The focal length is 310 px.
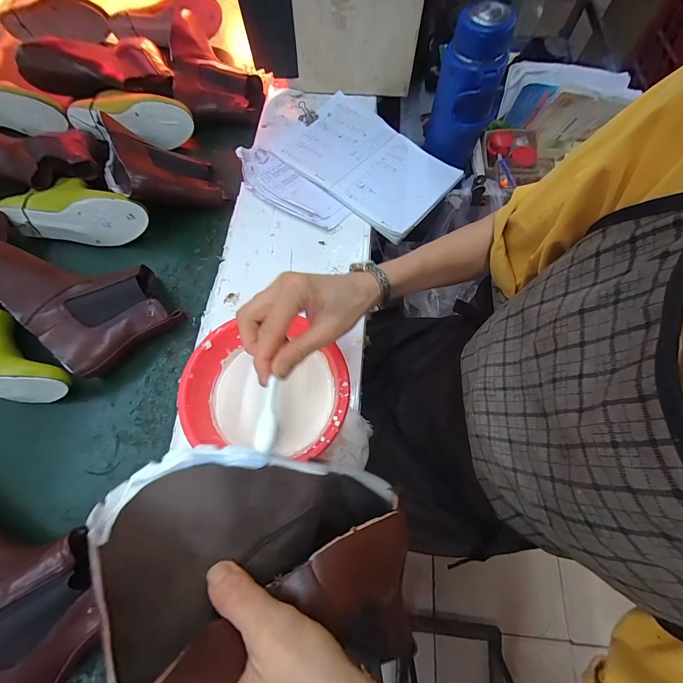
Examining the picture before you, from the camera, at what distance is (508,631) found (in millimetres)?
924

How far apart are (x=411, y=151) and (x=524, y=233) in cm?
37.8

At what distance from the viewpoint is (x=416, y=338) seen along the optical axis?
1.671 ft

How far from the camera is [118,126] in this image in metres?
0.526

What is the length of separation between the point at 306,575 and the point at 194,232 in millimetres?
565

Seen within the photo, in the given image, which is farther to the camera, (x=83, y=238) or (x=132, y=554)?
(x=83, y=238)

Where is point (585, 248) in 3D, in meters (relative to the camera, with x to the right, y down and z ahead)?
(0.172, -0.065, 0.216)

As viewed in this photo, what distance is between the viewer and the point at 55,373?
41.0 cm

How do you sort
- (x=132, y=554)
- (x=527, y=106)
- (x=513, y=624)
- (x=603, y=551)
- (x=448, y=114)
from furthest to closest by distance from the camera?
(x=513, y=624), (x=527, y=106), (x=448, y=114), (x=132, y=554), (x=603, y=551)

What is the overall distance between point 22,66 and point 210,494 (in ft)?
3.233

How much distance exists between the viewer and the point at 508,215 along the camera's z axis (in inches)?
13.10

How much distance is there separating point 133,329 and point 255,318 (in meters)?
0.292

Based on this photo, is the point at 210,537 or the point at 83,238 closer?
the point at 210,537

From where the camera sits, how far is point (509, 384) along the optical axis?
261 millimetres

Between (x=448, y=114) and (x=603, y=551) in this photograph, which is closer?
(x=603, y=551)

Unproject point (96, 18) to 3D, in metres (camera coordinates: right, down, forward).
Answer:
(-0.584, -0.768, 0.730)

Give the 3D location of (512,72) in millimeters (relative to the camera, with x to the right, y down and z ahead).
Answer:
(330, -520, 593)

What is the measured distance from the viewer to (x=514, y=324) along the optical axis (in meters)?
0.265

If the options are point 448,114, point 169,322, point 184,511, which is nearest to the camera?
point 184,511

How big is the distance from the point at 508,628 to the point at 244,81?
1608 mm

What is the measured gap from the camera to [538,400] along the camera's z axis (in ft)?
0.754

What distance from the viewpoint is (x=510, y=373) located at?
0.863 feet

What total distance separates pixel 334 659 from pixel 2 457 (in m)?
0.551
